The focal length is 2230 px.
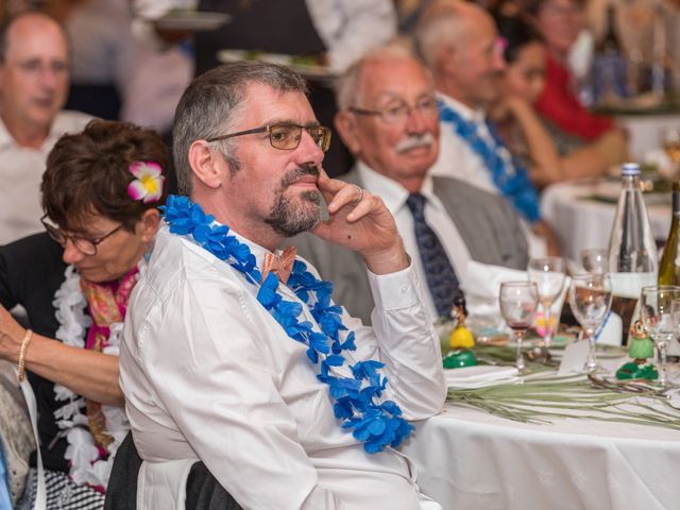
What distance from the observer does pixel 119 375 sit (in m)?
4.37

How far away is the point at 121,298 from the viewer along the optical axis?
513 cm

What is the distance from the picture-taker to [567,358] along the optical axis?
4793 millimetres

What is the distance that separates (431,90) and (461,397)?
109 inches

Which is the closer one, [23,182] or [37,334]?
[37,334]

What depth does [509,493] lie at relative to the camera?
4.22 m

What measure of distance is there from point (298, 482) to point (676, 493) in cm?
66

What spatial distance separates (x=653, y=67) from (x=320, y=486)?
37.0 feet

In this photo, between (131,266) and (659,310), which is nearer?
(659,310)

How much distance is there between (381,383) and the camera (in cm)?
445

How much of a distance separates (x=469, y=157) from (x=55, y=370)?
4.61 m

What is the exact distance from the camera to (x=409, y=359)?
448cm

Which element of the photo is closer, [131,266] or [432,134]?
[131,266]

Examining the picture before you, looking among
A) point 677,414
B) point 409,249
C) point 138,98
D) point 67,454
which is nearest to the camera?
point 677,414

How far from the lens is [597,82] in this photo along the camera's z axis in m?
13.9

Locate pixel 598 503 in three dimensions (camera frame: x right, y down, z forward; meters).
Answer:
(0.47, 0.45, 4.05)

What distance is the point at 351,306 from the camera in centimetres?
652

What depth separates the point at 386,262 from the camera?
4516 mm

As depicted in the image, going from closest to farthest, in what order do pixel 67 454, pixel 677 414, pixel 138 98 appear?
pixel 677 414
pixel 67 454
pixel 138 98

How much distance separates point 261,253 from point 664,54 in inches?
479

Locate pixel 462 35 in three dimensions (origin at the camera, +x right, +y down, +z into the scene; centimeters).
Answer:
(50, -90, 918)

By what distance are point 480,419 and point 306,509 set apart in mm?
592

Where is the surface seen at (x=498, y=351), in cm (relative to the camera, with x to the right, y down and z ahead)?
(36, 22, 510)
